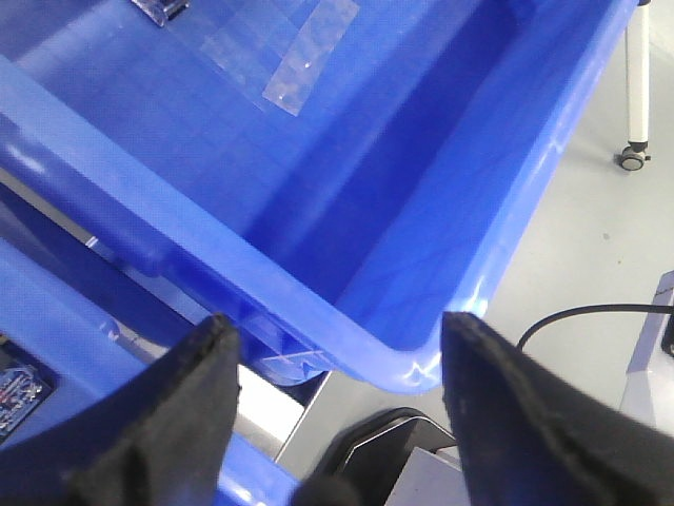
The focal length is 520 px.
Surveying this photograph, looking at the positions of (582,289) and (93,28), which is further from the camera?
(582,289)

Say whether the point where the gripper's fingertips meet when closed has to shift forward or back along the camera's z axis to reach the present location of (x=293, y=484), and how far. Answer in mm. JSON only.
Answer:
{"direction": "forward", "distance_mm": 49}

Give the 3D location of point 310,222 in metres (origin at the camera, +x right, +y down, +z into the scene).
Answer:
(-0.020, -0.006, 0.370)

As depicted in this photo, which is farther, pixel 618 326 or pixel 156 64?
pixel 618 326

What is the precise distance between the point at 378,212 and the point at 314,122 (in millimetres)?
84

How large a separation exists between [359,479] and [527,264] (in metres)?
0.663

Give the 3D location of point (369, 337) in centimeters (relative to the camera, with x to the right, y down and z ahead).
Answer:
(1.1, 3.8, 18.8)

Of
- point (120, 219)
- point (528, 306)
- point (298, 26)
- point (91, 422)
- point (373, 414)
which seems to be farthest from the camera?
point (528, 306)

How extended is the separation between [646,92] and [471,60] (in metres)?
1.093

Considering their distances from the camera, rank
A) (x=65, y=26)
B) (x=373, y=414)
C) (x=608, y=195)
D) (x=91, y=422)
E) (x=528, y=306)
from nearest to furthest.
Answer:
1. (x=91, y=422)
2. (x=65, y=26)
3. (x=373, y=414)
4. (x=528, y=306)
5. (x=608, y=195)

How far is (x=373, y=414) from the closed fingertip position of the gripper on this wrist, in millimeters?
1003

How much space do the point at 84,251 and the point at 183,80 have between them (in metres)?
0.139

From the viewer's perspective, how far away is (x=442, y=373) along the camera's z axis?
0.116 m

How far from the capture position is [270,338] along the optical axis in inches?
9.87

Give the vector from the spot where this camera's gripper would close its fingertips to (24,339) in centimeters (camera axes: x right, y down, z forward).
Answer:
(-8.9, -0.2, 3.3)

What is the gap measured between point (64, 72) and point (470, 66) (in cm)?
32.2

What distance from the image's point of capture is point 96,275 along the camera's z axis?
0.290 meters

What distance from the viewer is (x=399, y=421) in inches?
40.52

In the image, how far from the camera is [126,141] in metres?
0.334

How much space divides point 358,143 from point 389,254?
0.110 metres

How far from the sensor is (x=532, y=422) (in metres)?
0.071

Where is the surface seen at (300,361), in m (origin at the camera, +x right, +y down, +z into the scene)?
(-0.019, 0.066, 0.266)

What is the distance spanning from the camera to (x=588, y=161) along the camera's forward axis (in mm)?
1455

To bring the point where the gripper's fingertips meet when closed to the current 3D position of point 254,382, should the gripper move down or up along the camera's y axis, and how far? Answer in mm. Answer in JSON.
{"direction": "down", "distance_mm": 57}

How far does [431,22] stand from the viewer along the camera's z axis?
0.465 meters

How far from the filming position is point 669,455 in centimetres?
6.1

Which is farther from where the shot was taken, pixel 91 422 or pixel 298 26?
pixel 298 26
